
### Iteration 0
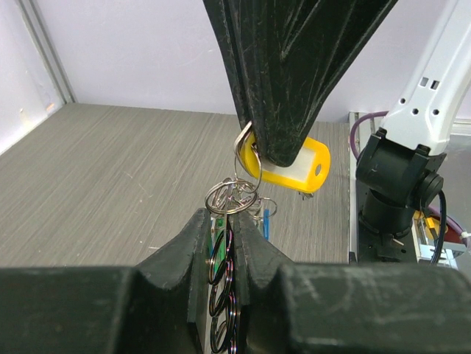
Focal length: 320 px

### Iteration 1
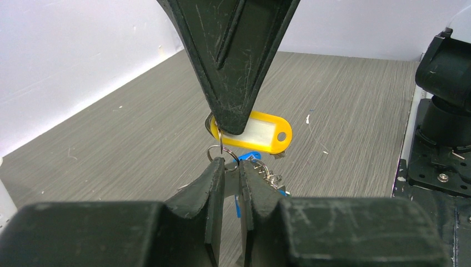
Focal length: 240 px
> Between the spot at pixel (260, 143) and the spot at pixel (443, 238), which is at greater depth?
the spot at pixel (443, 238)
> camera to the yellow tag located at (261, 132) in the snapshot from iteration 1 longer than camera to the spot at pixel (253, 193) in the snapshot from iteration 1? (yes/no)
yes
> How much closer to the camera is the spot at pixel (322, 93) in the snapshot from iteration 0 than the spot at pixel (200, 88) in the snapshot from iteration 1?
19.8 inches
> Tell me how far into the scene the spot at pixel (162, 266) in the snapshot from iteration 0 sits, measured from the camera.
approximately 3.2 inches
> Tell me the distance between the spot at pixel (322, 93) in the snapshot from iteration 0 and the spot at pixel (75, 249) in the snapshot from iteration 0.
approximately 18.1 inches
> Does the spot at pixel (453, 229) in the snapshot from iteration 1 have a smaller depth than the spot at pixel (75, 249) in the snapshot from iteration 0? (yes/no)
yes
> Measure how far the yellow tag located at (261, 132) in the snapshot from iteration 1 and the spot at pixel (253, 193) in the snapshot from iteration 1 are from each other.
approximately 2.1 inches
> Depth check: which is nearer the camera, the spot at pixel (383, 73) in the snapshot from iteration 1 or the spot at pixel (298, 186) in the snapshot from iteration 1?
the spot at pixel (298, 186) in the snapshot from iteration 1
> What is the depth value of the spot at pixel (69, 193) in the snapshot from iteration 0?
approximately 21.8 inches
